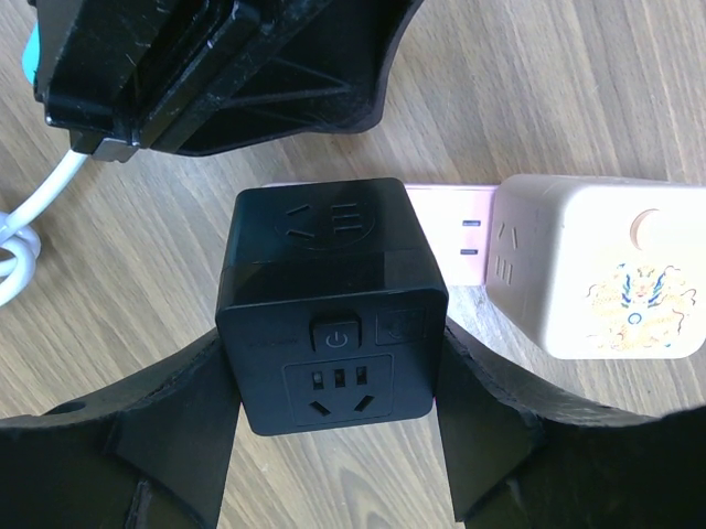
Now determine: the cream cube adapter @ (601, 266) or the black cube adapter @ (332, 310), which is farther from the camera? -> the cream cube adapter
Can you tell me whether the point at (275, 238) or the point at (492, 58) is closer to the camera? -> the point at (275, 238)
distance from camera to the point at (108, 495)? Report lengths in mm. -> approx. 65 mm
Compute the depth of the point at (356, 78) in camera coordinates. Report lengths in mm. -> approx. 116 mm
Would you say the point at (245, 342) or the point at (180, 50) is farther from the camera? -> the point at (245, 342)
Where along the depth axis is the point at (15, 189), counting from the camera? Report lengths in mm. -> approx. 205 mm
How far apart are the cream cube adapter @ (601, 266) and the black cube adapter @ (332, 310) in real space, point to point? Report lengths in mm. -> approx. 84 mm
